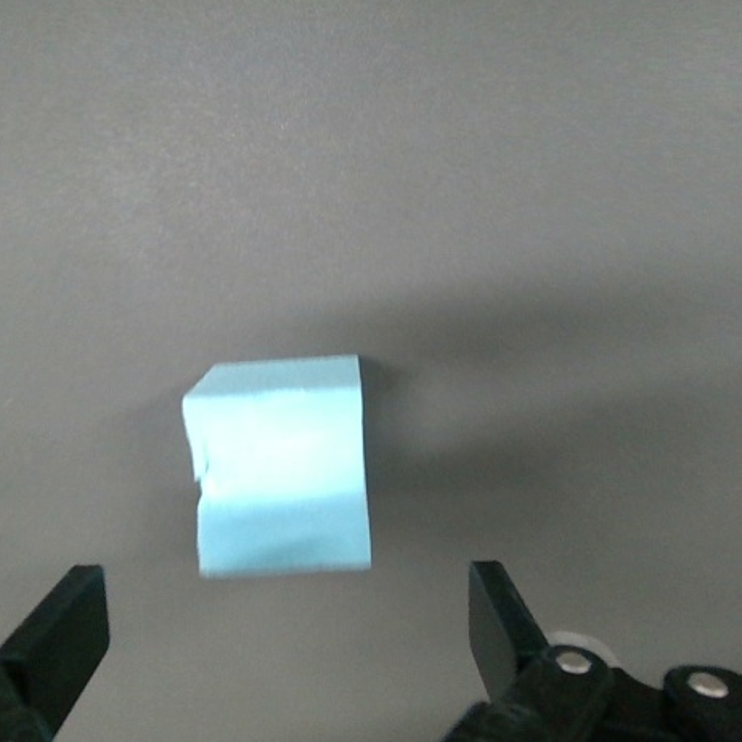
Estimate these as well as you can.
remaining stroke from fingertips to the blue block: 0.04 m.
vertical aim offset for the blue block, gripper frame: 0.04 m up.
